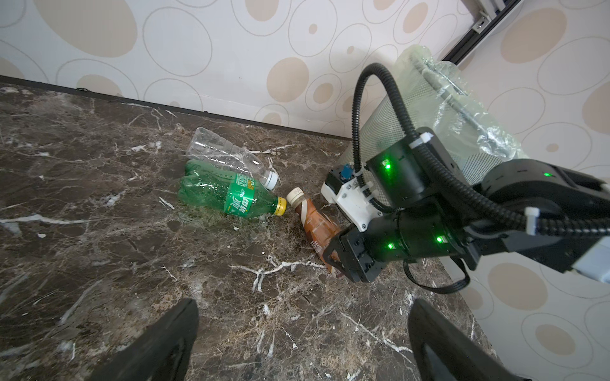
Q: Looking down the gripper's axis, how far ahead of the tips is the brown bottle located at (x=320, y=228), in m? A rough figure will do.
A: Looks like 0.25 m.
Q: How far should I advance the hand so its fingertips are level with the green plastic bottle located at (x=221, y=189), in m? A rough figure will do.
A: 0.21 m from the fingertips.
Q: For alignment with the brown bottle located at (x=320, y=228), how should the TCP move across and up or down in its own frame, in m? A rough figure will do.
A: It's 0.04 m right and 0.14 m down.
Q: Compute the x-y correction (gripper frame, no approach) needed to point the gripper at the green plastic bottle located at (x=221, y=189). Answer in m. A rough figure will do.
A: You'd move 0.11 m left and 0.05 m down.
